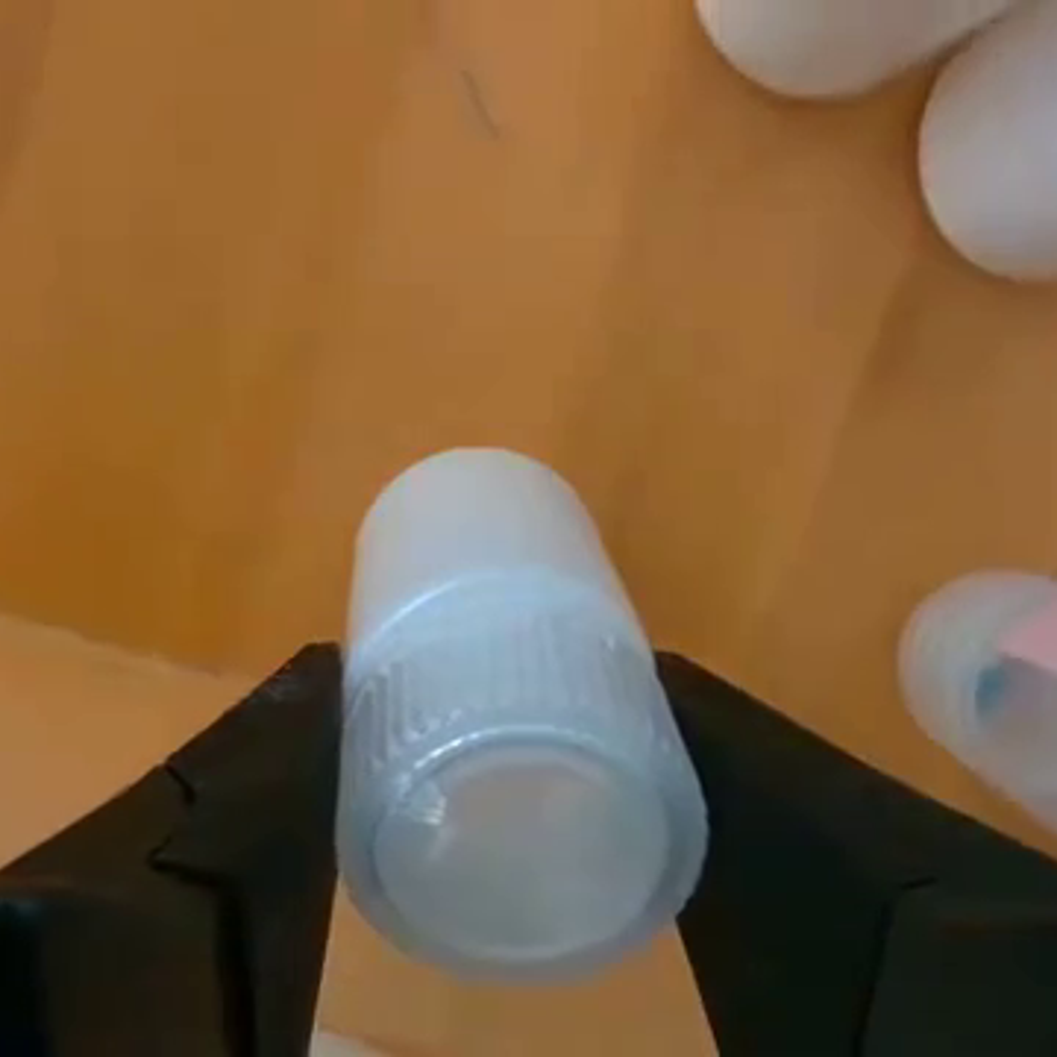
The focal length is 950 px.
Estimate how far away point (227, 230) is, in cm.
14.5
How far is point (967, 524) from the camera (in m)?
0.15
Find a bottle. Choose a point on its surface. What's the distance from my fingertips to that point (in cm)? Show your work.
Where the fingertips would meet: pixel (506, 703), depth ≈ 11.0 cm
Bottle: pixel (494, 720), depth ≈ 7.9 cm
Forward = object depth - fingertip depth = 7.9 - 11.0 = -3.1 cm
Right of the fingertips ≈ -0.4 cm
Down from the fingertips ≈ -0.4 cm
Total distance = √(forward² + right² + down²) = √((-3.1)² + (-0.4)² + (-0.4)²) = 3.2 cm
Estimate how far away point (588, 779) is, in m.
0.08
